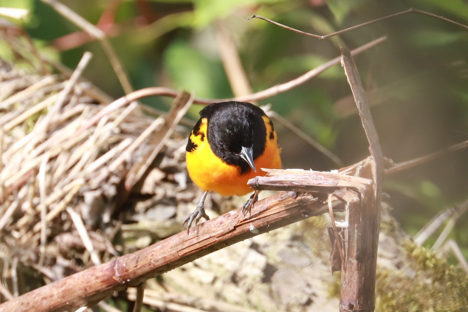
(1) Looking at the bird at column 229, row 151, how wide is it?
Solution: about 6.0 cm
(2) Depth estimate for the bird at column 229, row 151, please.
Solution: about 39.9 cm
